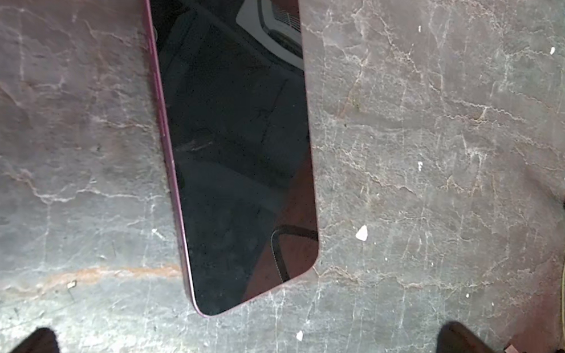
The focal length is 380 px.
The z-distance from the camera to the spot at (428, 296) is 27.9 centimetres.
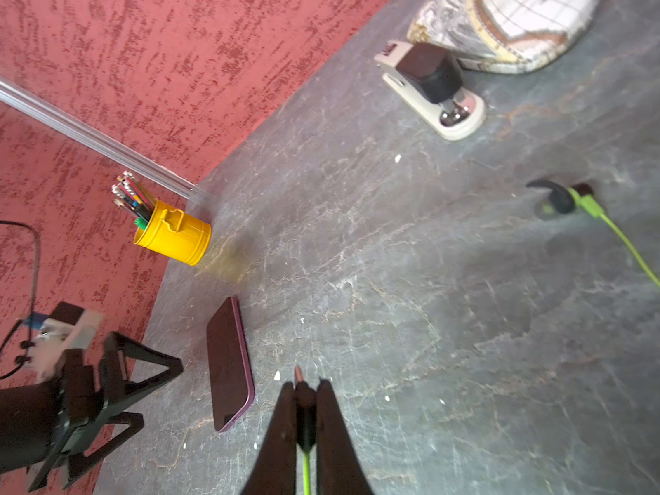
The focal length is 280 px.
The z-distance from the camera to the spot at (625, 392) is 14.0 centimetres.
